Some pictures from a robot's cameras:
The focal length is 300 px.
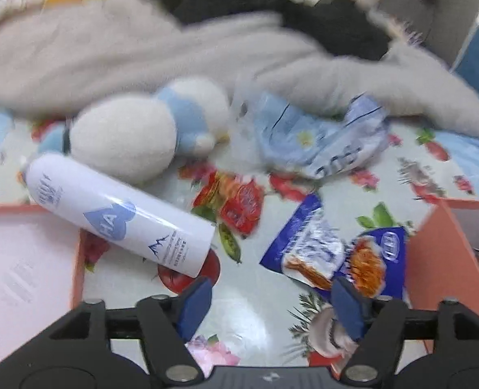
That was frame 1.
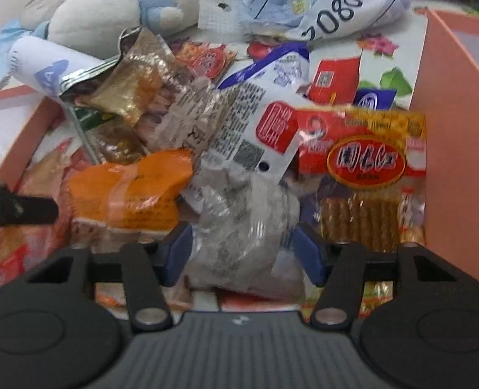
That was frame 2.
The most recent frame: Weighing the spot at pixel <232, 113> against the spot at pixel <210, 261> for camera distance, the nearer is the spot at pixel <210, 261>.
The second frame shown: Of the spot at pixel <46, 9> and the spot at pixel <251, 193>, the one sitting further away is the spot at pixel <46, 9>.
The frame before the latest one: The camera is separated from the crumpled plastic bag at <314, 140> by 446 mm.
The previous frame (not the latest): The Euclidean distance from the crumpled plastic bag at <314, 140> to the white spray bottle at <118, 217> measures 306 mm.
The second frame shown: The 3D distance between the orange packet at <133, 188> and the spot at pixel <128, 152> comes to 48 mm.
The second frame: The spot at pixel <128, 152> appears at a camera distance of 219 mm.
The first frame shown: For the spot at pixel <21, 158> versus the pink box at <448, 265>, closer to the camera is the pink box at <448, 265>.
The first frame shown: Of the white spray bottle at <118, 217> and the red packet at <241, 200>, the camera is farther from the red packet.
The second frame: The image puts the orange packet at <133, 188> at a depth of 184 mm.
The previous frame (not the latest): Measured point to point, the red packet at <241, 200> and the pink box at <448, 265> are 243 mm apart.
